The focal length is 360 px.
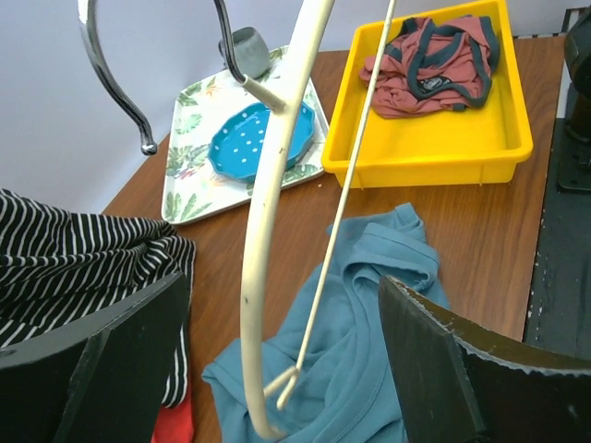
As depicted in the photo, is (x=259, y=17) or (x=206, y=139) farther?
(x=259, y=17)

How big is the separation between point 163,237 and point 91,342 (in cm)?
44.4

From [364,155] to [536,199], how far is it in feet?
0.776

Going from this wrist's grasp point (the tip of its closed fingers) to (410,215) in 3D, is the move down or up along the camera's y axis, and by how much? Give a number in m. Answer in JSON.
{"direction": "up", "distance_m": 0.036}

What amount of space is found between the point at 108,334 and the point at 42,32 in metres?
0.732

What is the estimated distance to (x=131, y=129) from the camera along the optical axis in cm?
76.1

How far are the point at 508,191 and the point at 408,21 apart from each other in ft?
1.237

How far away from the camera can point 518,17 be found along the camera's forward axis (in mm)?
632

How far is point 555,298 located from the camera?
1.143 feet

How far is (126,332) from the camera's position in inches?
3.80

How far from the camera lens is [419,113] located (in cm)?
55.8

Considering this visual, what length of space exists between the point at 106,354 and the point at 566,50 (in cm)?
50.2

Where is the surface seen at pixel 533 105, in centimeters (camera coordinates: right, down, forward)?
(33.0, -16.9, 50.7)

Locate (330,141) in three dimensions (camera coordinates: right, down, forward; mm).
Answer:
(40, -115, 501)

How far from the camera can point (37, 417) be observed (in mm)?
64

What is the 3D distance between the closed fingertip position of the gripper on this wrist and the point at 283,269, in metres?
0.328

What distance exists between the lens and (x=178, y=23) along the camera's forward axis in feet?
2.672

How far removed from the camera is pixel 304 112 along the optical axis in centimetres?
62.6

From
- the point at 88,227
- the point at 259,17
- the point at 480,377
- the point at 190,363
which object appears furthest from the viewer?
the point at 259,17

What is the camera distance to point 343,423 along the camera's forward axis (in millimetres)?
319

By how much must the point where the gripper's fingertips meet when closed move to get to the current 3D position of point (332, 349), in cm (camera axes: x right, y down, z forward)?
(4.0, 10.0, 21.0)

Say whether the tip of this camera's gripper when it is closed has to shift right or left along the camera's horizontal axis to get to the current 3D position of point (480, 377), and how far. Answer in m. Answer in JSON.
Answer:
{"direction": "right", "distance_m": 0.042}

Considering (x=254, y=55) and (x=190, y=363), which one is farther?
(x=254, y=55)

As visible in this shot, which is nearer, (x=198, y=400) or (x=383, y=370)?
(x=383, y=370)

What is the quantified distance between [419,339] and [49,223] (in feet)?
1.215

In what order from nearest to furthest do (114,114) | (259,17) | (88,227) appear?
(88,227) < (114,114) < (259,17)

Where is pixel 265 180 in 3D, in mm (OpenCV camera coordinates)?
(-14, -17, 143)
